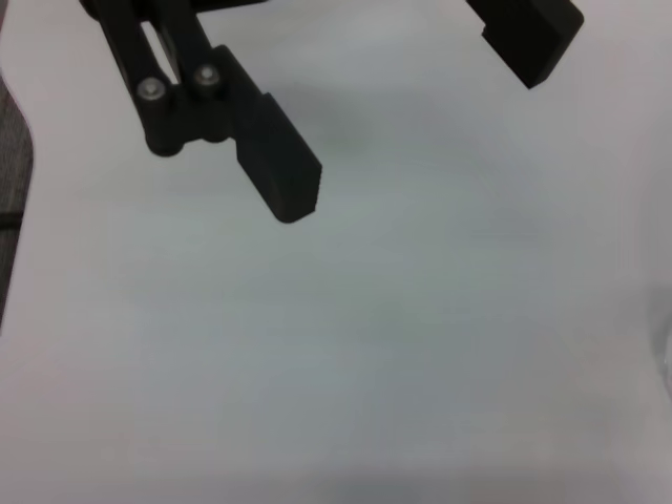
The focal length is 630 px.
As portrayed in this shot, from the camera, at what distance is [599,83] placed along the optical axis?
0.277m

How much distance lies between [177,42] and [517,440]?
161 mm

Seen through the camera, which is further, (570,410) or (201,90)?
(570,410)

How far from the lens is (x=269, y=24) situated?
28.3 centimetres

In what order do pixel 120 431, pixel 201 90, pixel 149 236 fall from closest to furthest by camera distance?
1. pixel 201 90
2. pixel 120 431
3. pixel 149 236

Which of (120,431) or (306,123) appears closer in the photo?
(120,431)

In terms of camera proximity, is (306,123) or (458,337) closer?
(458,337)

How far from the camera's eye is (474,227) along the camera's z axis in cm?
24.2

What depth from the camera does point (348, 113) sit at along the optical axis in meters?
0.264

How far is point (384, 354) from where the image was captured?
0.719ft

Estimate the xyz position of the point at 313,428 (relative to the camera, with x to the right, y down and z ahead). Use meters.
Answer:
(-0.010, 0.057, 0.207)

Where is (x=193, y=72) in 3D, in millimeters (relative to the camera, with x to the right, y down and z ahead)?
(-28, -34, 119)

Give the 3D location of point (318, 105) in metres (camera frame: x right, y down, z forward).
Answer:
(-0.010, -0.062, 0.266)

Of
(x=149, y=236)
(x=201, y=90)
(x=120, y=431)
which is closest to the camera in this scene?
(x=201, y=90)

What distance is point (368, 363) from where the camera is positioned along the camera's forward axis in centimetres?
21.7

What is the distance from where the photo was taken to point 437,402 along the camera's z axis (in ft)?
0.700

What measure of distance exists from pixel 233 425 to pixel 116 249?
7.7 centimetres

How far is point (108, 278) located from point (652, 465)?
0.194 metres

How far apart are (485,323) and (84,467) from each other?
0.140 m

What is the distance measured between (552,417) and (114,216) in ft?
0.556

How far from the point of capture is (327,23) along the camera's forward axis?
285 millimetres

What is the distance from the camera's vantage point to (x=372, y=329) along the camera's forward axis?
223mm

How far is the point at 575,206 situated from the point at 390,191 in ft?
0.238
